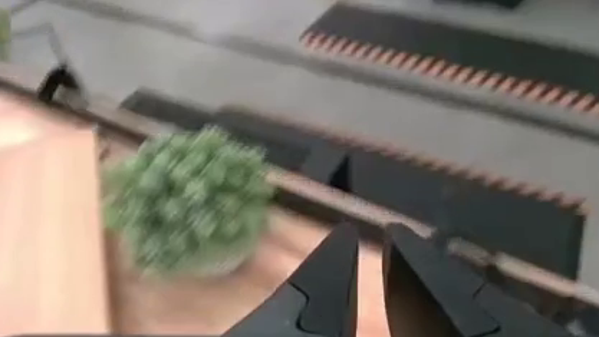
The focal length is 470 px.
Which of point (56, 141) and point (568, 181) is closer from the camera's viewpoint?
point (56, 141)

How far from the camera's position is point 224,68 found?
2.282 meters

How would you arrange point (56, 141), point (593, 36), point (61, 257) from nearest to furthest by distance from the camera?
point (61, 257), point (56, 141), point (593, 36)

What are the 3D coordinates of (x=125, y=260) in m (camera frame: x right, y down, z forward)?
(-0.183, 0.097, 0.504)

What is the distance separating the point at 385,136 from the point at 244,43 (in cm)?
102.1

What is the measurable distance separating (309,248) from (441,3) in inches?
93.47

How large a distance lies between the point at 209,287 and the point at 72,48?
8.294ft

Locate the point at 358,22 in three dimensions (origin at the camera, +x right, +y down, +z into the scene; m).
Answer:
(0.316, -0.778, 2.446)

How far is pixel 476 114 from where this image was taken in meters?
1.822

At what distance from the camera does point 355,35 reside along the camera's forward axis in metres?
2.353

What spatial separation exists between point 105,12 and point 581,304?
3047 millimetres

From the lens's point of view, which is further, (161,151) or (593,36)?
(593,36)

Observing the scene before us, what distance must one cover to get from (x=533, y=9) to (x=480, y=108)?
36.16 inches

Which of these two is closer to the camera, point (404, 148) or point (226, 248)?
point (226, 248)

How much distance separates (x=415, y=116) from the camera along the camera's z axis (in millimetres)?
1853

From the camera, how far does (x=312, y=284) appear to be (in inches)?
2.89

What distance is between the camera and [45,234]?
0.482 m

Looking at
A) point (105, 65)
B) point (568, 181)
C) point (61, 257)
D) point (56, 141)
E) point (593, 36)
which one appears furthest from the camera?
point (105, 65)

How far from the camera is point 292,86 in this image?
2098 mm

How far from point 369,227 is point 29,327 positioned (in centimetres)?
32.3

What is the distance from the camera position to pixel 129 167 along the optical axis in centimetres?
43.0

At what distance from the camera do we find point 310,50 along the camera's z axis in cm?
229.7

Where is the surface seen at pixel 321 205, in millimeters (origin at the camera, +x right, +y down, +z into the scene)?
(25, 41, 513)
